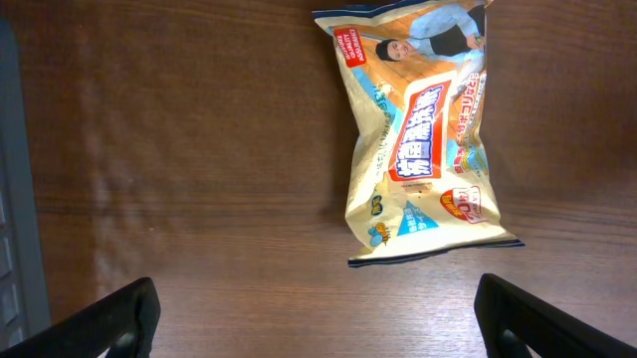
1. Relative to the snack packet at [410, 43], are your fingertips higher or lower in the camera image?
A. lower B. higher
A.
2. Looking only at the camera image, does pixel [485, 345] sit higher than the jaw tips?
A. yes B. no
B.
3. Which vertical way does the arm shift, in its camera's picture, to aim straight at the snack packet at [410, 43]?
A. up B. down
A.
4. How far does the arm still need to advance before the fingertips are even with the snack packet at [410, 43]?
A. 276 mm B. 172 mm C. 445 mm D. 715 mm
B.
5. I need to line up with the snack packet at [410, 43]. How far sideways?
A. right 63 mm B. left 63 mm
A.
